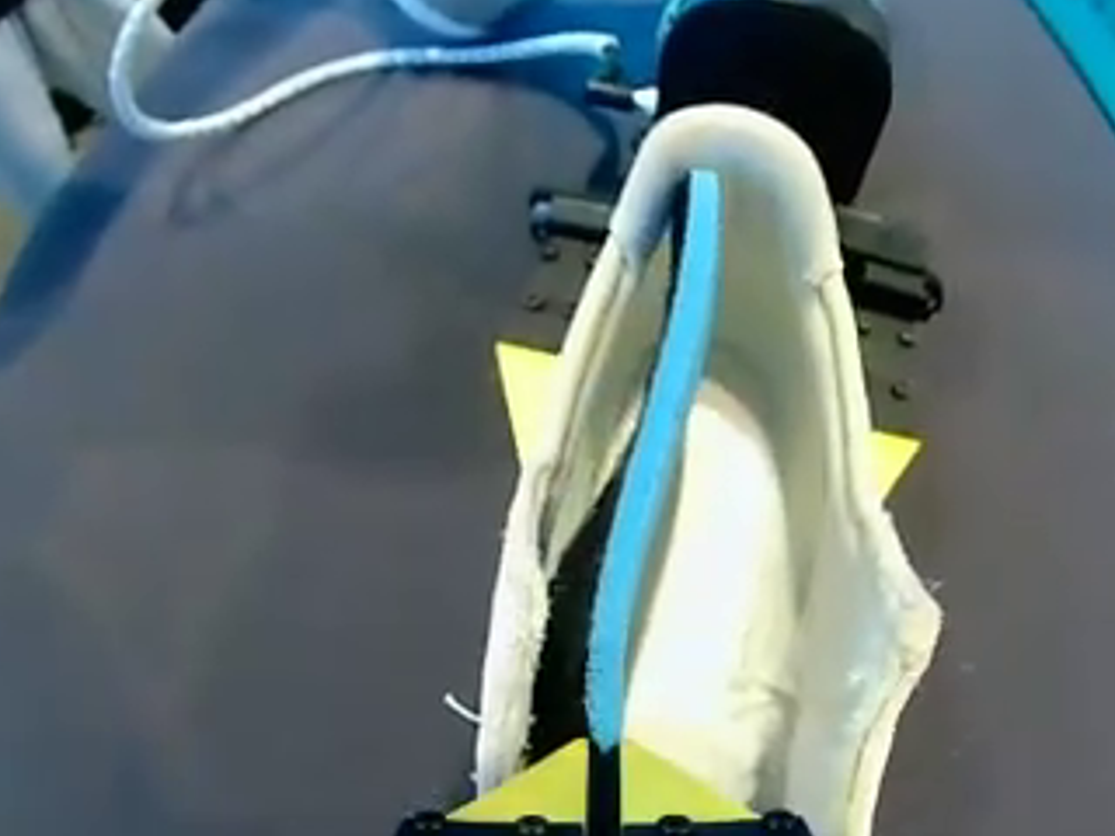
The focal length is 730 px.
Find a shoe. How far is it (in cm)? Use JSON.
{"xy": [716, 607], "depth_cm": 15.6}
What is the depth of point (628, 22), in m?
0.367
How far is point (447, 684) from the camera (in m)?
0.208
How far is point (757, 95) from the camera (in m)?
0.186
